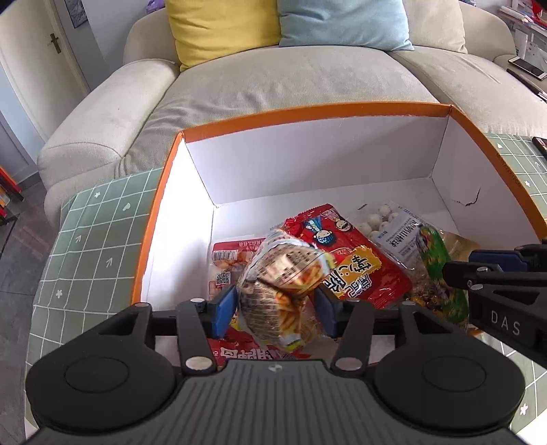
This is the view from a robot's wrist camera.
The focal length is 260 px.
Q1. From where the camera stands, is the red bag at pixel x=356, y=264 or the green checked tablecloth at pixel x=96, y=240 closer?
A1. The red bag, it seems.

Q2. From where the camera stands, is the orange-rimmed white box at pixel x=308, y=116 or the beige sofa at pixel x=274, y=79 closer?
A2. The orange-rimmed white box, it seems.

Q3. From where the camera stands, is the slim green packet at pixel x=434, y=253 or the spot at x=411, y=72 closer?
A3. The slim green packet at pixel x=434, y=253, it seems.

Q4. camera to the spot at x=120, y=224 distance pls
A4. I'd estimate 12.8 inches.

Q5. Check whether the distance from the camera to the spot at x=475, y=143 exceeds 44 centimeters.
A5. No

